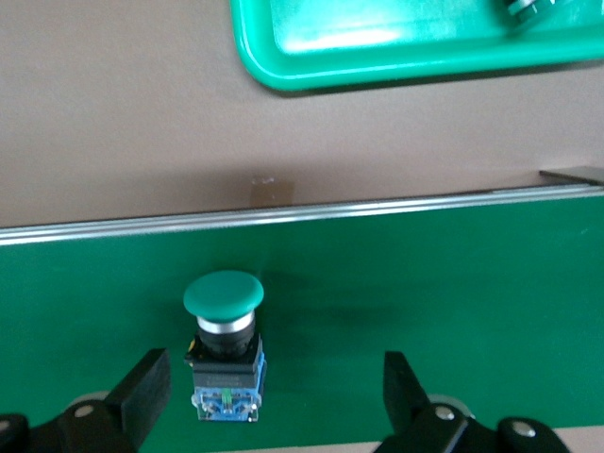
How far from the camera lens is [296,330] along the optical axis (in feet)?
0.676

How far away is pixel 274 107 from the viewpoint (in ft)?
0.788

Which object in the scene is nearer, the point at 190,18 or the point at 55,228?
the point at 55,228

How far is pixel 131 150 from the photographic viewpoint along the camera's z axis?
24.8 cm

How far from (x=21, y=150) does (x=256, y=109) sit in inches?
6.48

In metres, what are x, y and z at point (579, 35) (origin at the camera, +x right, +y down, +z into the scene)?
(0.164, -0.115, 0.216)

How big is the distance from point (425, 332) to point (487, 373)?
0.049m

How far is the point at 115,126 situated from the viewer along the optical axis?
24.3cm

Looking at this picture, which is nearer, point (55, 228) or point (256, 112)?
point (55, 228)

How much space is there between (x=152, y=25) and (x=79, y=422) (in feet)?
0.729

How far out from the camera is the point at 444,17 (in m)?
0.223

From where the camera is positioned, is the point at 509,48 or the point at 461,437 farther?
the point at 509,48

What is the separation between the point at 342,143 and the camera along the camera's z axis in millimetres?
247

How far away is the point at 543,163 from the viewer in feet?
0.823

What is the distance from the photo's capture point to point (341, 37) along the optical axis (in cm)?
22.6

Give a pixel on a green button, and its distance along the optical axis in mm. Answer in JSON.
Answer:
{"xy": [224, 344], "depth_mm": 169}

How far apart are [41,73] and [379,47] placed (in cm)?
21.8

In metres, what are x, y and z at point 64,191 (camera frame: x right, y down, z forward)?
(-0.170, -0.026, 0.256)
